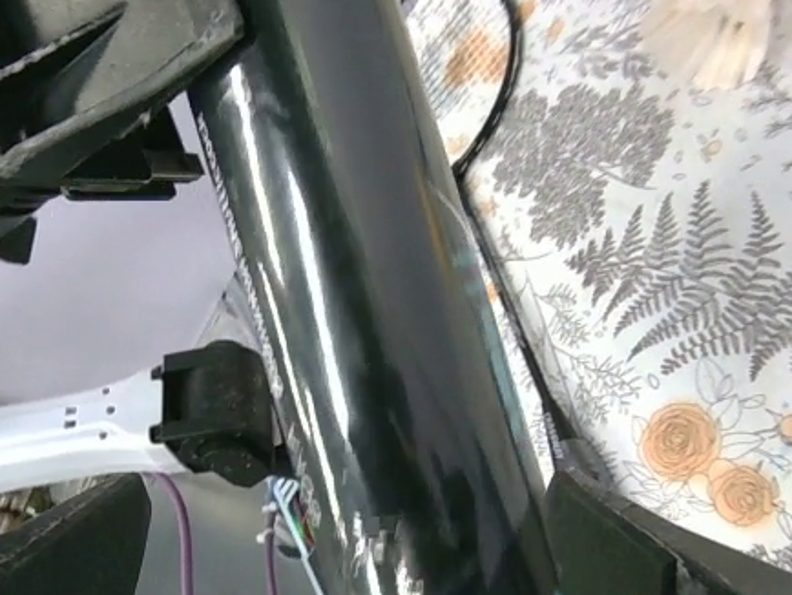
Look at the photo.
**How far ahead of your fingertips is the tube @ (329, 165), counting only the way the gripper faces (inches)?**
2.9 inches

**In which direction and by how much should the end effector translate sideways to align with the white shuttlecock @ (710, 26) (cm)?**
18.3 centimetres to the right

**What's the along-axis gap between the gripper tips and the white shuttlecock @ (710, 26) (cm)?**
28.9 centimetres

